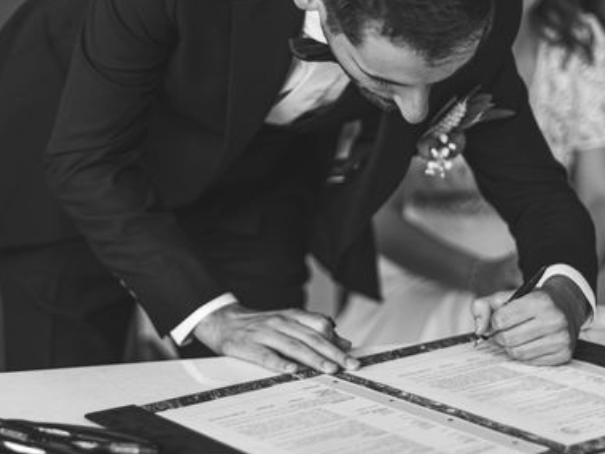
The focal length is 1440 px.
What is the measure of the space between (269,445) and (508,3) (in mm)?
717

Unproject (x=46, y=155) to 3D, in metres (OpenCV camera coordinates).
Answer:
(-0.31, -0.09, 1.72)

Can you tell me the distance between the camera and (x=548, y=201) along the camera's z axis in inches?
69.0

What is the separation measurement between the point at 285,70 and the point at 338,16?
1.08 feet

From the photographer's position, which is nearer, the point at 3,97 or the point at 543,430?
the point at 543,430

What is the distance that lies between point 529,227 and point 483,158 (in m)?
0.11

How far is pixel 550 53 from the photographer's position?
236 cm

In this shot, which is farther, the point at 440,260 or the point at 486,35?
the point at 440,260

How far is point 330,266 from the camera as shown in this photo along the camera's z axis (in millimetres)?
2059

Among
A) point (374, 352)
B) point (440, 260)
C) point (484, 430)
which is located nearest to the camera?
point (484, 430)

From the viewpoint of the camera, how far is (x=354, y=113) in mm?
1803

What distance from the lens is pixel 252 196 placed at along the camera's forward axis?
2094 mm

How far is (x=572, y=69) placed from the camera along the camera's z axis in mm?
2360

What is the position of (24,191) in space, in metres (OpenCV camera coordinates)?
(-0.38, -0.05, 1.99)

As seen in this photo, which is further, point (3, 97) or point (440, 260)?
point (440, 260)

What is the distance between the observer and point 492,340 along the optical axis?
1498mm

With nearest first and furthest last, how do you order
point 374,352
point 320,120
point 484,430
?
point 484,430, point 374,352, point 320,120

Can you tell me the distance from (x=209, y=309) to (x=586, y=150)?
0.99m

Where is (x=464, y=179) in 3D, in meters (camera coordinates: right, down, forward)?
(0.27, -0.08, 2.45)

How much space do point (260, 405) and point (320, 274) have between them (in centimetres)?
134

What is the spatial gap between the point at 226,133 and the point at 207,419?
577 millimetres

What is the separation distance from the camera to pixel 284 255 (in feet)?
7.04

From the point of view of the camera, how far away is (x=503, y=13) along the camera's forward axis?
1.66 meters
